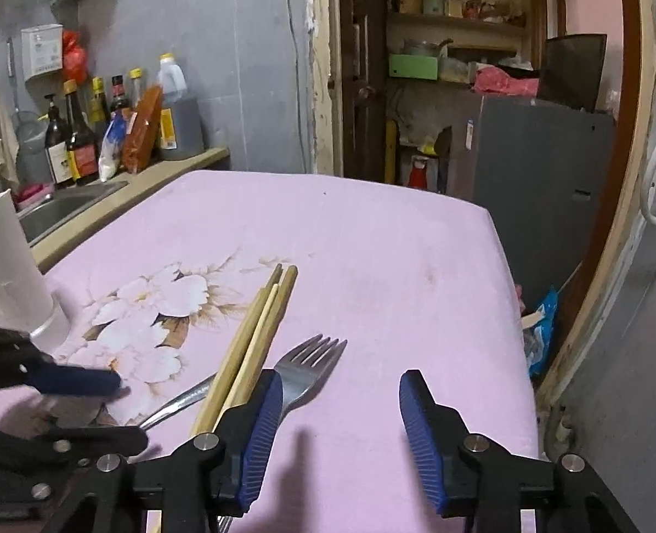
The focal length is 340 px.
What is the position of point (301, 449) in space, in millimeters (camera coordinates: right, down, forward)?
(-13, 86, 142)

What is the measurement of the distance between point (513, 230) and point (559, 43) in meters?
0.834

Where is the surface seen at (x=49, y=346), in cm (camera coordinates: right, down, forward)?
(-22.8, 5.9, 19.8)

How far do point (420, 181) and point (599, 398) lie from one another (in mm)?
1225

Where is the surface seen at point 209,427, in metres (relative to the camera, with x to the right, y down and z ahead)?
(-0.061, 0.081, 0.151)

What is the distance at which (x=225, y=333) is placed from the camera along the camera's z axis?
0.220m

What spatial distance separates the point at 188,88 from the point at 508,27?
165.9 cm

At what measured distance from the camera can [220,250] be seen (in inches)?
12.13

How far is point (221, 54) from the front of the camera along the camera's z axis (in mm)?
613

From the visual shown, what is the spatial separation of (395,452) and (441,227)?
9.81 inches

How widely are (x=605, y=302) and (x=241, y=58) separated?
1027mm

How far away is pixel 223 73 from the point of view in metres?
0.637

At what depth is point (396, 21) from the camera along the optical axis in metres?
1.454

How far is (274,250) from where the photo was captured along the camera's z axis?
0.304 metres

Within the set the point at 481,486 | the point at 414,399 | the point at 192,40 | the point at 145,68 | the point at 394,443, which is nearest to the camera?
the point at 481,486

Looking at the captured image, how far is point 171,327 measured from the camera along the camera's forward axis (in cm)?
22.3

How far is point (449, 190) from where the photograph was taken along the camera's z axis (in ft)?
4.506

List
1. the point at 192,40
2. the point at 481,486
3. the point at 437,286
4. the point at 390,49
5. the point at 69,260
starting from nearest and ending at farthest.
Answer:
1. the point at 481,486
2. the point at 437,286
3. the point at 69,260
4. the point at 192,40
5. the point at 390,49

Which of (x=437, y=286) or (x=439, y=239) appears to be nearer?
(x=437, y=286)

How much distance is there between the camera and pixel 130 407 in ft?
0.538

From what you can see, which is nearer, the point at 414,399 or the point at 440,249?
the point at 414,399

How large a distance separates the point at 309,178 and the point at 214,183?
0.467 ft

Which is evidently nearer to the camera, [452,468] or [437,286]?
[452,468]
